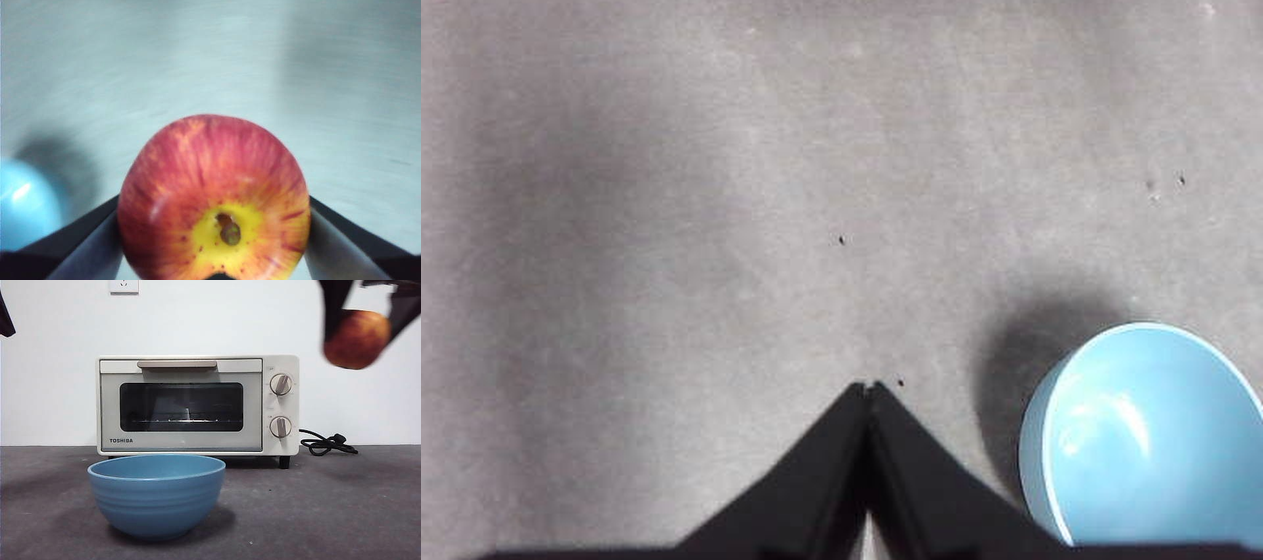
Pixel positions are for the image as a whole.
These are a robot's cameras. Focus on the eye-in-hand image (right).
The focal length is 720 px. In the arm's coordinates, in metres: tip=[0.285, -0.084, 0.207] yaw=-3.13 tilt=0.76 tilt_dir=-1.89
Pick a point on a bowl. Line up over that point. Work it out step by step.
Bowl: pixel (1150, 438)
Where the gripper would land: (727, 491)
Gap right in the picture ~ 0.208 m
Gap up in the picture ~ 0.029 m
Picture right, in the arm's axes = (cos(yaw), sin(yaw)) = (cos(-3.13), sin(-3.13)) = (-1.000, -0.012)
Picture up, in the arm's axes = (-sin(yaw), cos(yaw)) = (0.012, -1.000)
Move = gap right * picture right + gap up * picture up = 0.208 * (-1.000, -0.012) + 0.029 * (0.012, -1.000) = (-0.208, -0.031) m
Goal = tip + move = (0.285, -0.084) + (-0.208, -0.031) = (0.077, -0.115) m
Length of the move = sqrt((-0.208)**2 + (-0.031)**2) = 0.210 m
Lined up before the move (within 0.02 m)? 0.210 >= 0.02, so no
